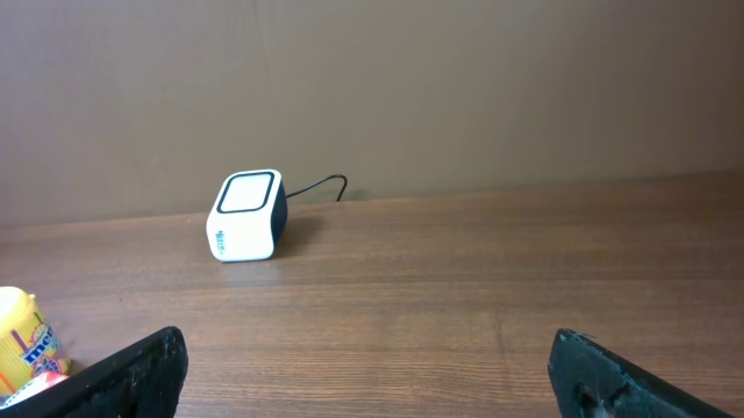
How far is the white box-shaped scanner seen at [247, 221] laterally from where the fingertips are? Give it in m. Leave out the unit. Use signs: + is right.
-0.160
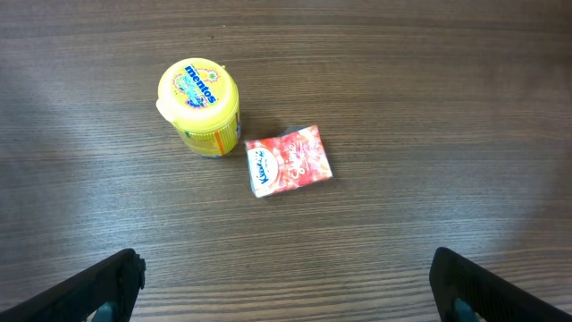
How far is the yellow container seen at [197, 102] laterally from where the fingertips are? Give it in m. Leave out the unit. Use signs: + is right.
-0.061
